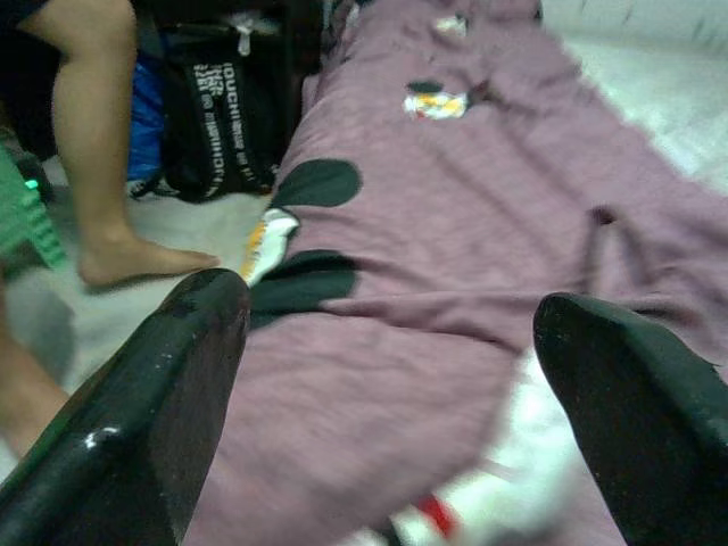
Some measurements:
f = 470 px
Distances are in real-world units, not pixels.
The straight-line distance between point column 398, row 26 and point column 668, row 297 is 88 centimeters.
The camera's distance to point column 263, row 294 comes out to 30 centimeters.
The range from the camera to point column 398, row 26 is 92 centimeters.
